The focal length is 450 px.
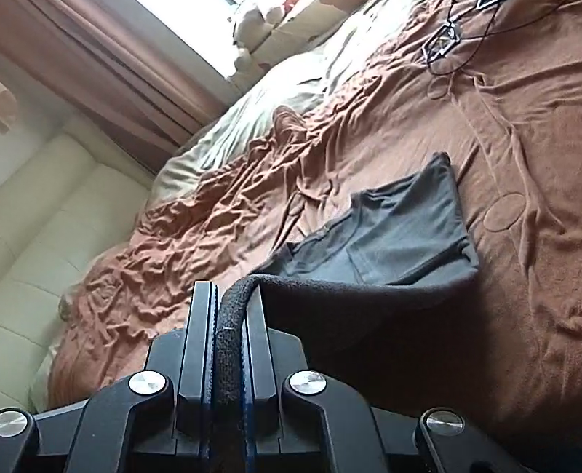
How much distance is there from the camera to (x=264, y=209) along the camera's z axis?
42.49 inches

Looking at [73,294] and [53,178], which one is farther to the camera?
[53,178]

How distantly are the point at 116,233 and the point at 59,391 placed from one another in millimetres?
898

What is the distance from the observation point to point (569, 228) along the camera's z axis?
39.1 centimetres

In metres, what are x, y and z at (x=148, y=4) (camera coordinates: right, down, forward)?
(-0.629, -1.053, 1.781)

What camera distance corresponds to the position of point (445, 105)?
75.5 cm

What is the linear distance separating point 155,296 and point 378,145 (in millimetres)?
727

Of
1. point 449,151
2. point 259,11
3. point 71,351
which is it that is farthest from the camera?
point 259,11

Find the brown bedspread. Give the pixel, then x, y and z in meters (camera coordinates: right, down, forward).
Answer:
(555,241), at (0.264, 0.014, 0.394)

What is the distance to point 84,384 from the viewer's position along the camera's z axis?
1011mm

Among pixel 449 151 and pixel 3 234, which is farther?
pixel 3 234

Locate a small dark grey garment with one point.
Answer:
(396, 241)

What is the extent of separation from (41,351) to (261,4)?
164.6 centimetres

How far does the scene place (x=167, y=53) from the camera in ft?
6.213

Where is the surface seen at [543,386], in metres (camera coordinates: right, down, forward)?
(0.212, 0.129, 0.319)

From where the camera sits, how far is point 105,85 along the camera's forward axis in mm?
1915

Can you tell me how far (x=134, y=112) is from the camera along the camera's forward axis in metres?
1.996

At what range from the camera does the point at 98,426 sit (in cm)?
7.1

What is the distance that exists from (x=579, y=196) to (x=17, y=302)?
5.112 feet
